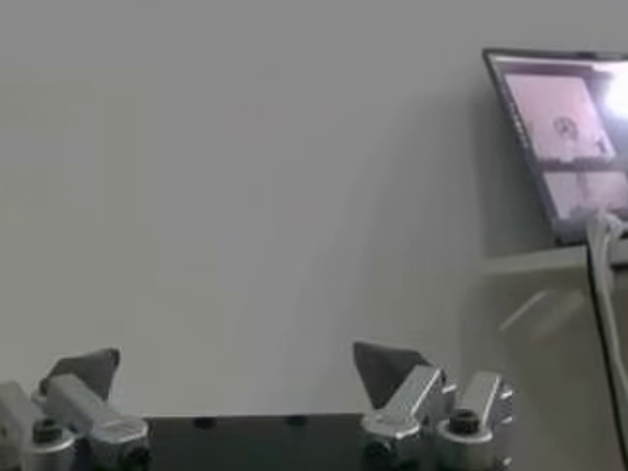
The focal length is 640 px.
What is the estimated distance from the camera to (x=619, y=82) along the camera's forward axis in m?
0.828

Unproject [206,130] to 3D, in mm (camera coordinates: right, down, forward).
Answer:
(-115, -111, 667)

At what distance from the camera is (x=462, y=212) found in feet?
2.551

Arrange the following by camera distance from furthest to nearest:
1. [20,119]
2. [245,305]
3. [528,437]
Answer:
1. [528,437]
2. [245,305]
3. [20,119]

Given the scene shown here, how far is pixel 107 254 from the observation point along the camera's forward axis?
24.06 inches

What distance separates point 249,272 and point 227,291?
0.031 m

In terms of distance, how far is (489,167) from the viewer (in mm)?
799

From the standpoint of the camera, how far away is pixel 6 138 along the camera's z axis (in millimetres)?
579

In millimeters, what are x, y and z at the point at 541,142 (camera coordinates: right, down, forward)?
(245, -102, 738)

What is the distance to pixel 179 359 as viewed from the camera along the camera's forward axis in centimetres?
62.9

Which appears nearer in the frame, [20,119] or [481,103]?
[20,119]

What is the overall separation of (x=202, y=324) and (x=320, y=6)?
385 millimetres

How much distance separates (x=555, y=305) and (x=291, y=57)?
1.235 ft

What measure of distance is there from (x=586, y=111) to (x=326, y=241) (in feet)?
1.126

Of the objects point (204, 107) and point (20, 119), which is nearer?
point (20, 119)

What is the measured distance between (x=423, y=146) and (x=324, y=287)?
0.684ft

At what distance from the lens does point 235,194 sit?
26.46 inches

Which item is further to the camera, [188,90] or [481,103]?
[481,103]

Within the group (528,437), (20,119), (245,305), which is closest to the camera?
(20,119)

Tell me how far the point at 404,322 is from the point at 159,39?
407 mm

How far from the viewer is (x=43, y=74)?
1.985 feet

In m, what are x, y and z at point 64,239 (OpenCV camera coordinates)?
(-0.242, 0.004, 0.594)

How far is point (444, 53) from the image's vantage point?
2.605 feet
